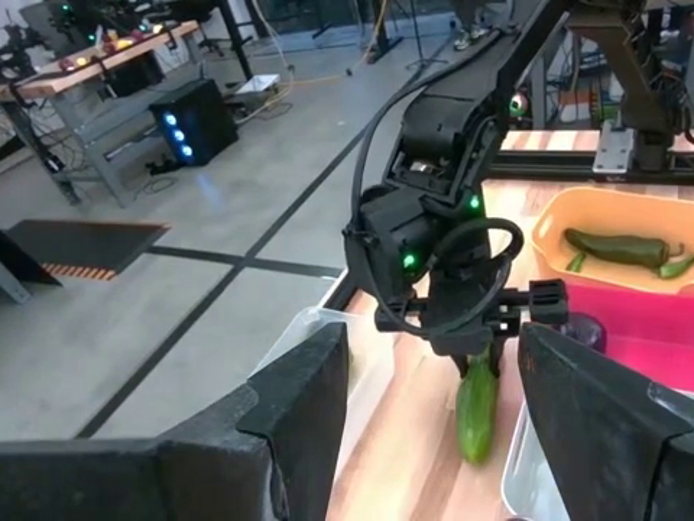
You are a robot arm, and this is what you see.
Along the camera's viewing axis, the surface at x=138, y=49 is 3.20 metres out.
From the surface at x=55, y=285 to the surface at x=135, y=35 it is 1.77 metres.
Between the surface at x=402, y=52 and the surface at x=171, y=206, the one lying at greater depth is the surface at x=402, y=52.
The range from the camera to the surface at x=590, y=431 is 0.07 metres.
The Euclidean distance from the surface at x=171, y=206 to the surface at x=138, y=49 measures 1.05 metres.
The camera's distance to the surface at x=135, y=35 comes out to 3.31 metres.
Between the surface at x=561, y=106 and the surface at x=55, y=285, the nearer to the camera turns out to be the surface at x=561, y=106.
